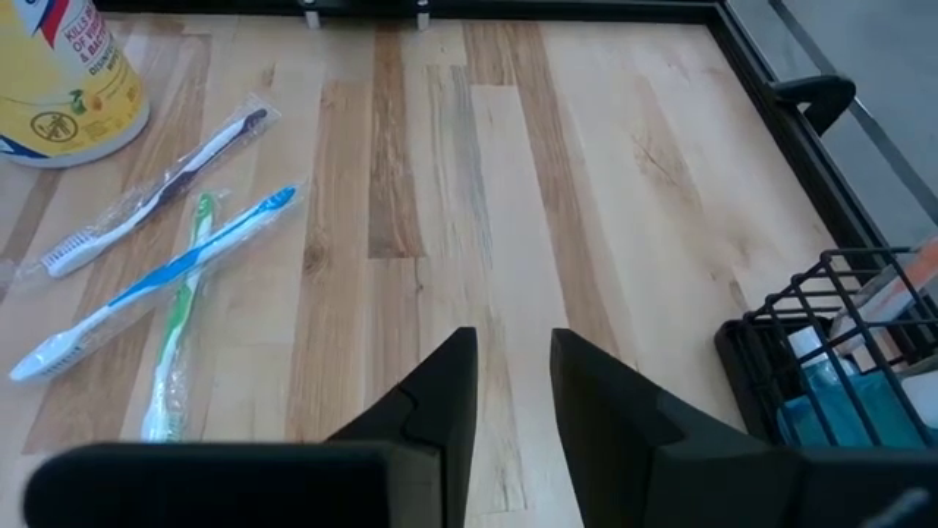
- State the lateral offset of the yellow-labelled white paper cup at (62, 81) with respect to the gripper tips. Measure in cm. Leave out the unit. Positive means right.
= -27.4
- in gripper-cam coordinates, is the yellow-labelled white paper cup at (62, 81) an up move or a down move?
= up
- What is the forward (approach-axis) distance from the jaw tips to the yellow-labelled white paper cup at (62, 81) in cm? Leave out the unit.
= 23.1
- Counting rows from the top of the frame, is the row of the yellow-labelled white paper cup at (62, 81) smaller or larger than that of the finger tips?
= smaller
